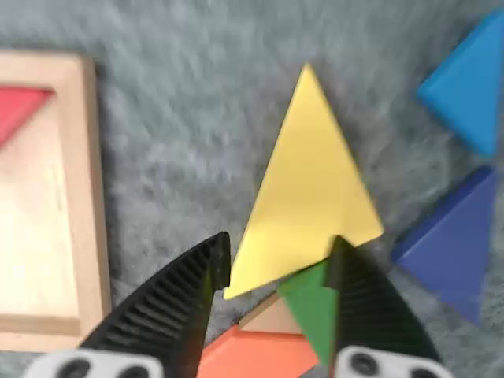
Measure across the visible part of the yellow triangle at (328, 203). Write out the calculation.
Real size ≈ 4.8 cm
Endpoints: (262, 180), (381, 222)
Apparent size = √((381 - 262)² + (222 - 180)²) = 126 px
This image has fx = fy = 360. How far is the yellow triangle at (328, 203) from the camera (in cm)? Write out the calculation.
Distance = focal length × real size / apparent size = 360 × 4.8 / 126 = 13.7 cm
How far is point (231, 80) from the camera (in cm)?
12.5
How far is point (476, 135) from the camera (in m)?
0.120
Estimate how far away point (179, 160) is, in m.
0.135
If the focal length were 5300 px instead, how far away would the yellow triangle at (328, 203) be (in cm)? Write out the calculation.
Distance = focal length × real size / apparent size = 5300 × 4.8 / 126 = 201.9 cm
